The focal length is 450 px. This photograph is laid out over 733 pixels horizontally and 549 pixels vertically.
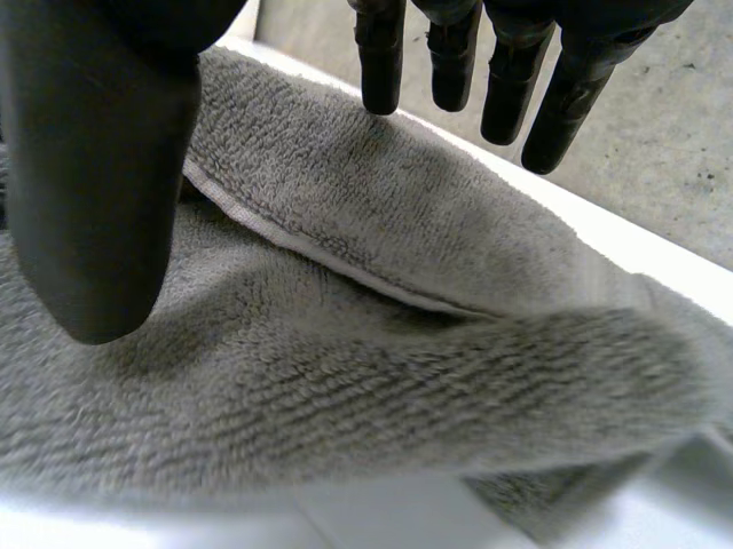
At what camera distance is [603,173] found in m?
0.545

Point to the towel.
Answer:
(345, 390)

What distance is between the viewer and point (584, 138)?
1.802 ft

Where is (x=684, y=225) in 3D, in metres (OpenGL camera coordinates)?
(0.362, 0.051, -0.503)

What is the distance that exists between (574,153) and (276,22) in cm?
60.4

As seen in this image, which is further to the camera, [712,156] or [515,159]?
[515,159]

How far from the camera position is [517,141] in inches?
23.79

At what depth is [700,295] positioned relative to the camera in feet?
1.307

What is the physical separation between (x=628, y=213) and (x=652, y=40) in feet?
0.619

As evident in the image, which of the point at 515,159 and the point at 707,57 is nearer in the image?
the point at 707,57

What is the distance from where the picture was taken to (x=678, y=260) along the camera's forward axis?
465mm

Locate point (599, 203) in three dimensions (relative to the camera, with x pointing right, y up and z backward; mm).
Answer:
(292, 84, -553)

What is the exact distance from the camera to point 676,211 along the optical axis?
505 millimetres

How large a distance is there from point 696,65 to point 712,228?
0.565ft

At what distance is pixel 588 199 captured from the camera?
561 millimetres

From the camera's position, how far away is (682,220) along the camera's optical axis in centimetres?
50.3

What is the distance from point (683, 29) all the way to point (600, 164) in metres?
0.152
